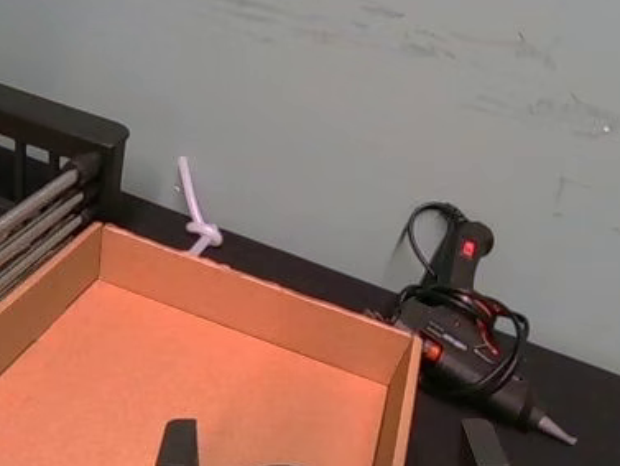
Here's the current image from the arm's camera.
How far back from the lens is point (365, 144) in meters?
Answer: 0.431
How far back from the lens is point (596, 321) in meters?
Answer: 0.445
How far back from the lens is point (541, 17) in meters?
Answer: 0.373
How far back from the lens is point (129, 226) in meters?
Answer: 0.455
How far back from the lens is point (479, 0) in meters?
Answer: 0.378
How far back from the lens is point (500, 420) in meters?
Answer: 0.371
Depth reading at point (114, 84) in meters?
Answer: 0.462
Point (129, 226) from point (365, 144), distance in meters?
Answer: 0.175
